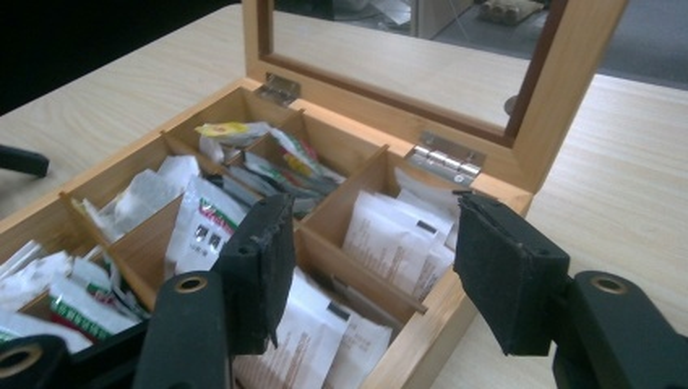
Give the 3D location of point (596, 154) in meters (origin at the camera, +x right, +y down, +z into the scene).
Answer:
(0.201, -0.032, 0.278)

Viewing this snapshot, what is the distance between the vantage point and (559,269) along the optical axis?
2.66 inches

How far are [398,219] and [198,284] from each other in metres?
0.128

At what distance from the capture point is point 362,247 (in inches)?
7.57

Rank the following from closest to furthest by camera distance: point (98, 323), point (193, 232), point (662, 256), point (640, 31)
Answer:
point (98, 323)
point (193, 232)
point (662, 256)
point (640, 31)

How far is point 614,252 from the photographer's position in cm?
22.1

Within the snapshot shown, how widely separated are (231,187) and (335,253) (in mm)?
75

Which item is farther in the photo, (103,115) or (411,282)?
(103,115)

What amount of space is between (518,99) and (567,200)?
0.133 m

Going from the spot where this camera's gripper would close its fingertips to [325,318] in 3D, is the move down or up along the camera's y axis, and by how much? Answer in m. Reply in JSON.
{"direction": "down", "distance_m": 0.043}

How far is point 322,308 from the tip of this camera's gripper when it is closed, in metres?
0.052

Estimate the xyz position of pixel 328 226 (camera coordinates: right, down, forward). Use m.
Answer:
(-0.008, 0.017, 0.187)

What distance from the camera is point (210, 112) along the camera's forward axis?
0.846 feet

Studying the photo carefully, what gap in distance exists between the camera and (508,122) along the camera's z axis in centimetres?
16.4

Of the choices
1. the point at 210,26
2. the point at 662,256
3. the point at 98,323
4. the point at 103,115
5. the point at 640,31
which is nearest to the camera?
the point at 98,323

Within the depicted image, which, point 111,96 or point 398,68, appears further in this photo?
point 111,96

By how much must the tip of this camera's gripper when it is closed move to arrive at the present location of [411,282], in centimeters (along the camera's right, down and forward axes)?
(2.6, 3.8, 6.6)

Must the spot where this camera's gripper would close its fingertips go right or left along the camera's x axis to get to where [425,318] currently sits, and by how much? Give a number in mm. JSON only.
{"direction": "right", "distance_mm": 22}

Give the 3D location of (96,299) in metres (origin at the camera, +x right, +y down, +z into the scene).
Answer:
(-0.113, 0.048, 0.160)

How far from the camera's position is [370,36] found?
219 mm

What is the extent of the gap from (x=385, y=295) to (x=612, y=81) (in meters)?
0.341

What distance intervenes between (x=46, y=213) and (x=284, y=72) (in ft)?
0.563

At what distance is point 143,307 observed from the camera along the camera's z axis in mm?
157

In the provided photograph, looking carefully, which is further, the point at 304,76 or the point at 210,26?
the point at 210,26

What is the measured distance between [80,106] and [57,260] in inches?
13.58

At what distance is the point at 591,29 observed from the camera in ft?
0.433

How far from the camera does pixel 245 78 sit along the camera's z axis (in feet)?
0.907
